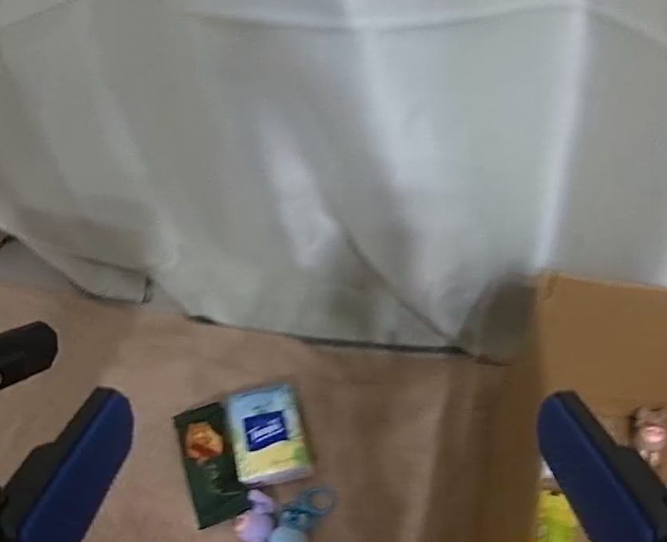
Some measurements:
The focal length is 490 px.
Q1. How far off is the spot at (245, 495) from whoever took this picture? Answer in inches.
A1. 11.6 in.

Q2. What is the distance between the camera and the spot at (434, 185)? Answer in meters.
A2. The spot at (434, 185) sits about 0.271 m away.

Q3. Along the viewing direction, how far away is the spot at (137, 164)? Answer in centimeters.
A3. Somewhere near 31.4 cm.

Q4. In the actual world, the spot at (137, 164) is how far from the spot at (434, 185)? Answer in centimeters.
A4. That's roughly 20.1 cm.

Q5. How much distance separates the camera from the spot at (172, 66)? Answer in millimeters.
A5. 241 mm, roughly.

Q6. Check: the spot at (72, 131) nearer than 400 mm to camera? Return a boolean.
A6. true

